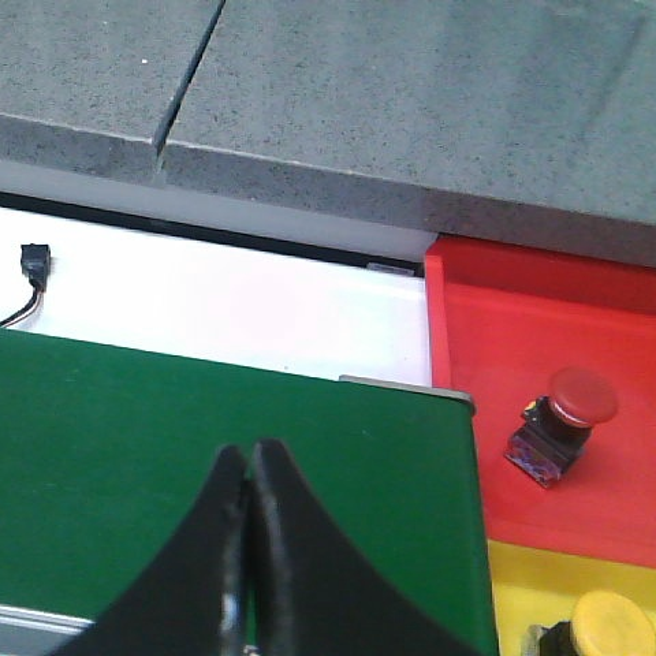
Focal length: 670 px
The straight-line distance between the gripper tips and the yellow button at column 610, row 630 is 26.2 centimeters.
The straight-line distance between the gripper tips and the green belt at column 89, row 438 is 24.8 centimeters.
The straight-line distance between the gripper tips and the yellow tray at column 518, row 602 is 32.5 centimeters.
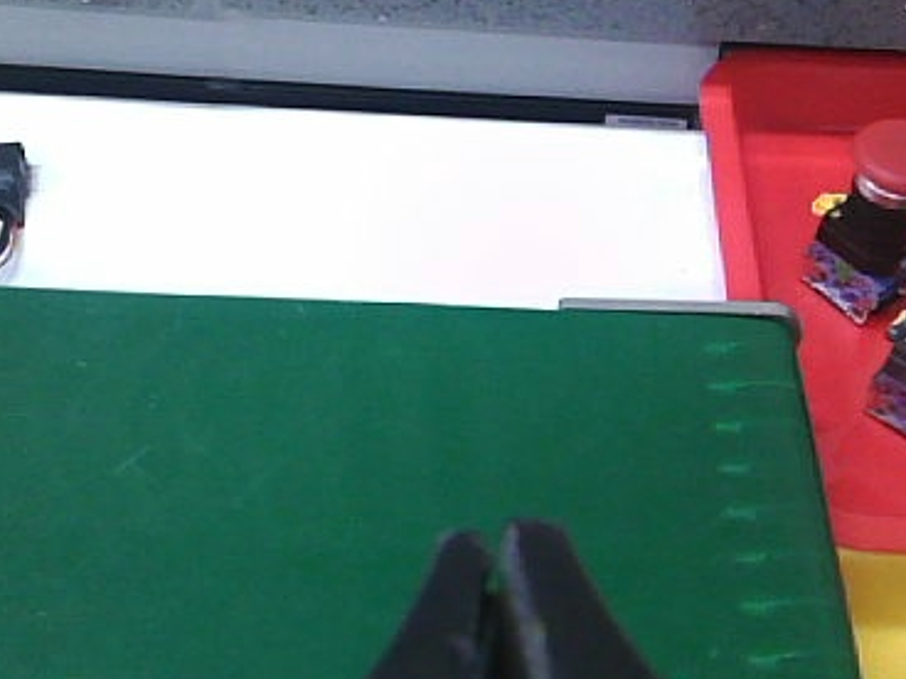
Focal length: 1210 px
The straight-line distance between the gripper tips and the red tray at column 759, row 257 is 40.4 centimeters.
The straight-line distance between the gripper tips and the yellow tray at column 894, row 628 is 31.3 centimeters.
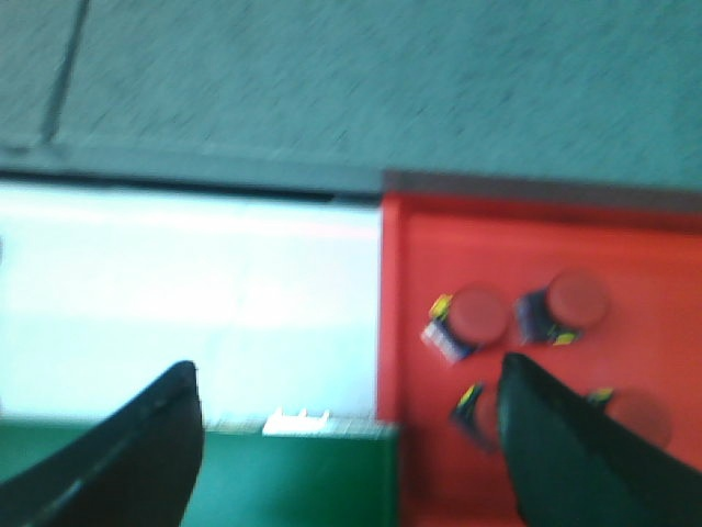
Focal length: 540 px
The straight-line distance between the gripper tips and the belt at column 274, row 482 is 21.4 centimeters.
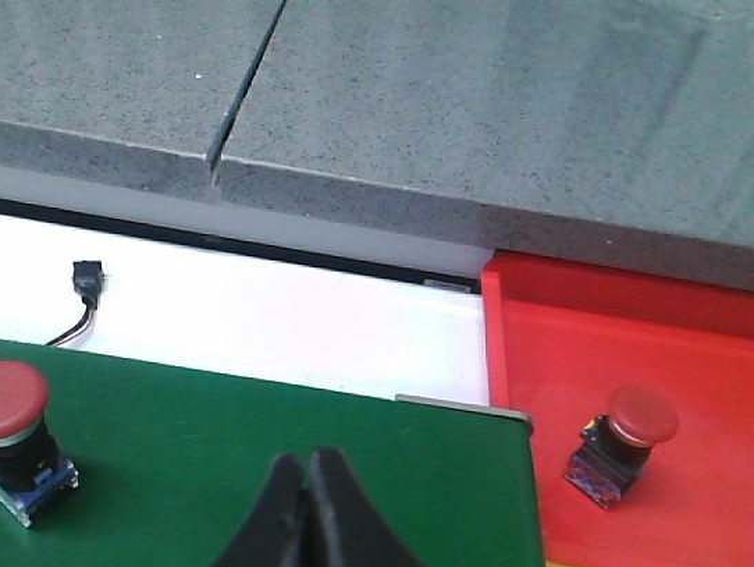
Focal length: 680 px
The straight-line distance between the gripper tips and the red button at column 4, row 436 is 19.5 centimeters.
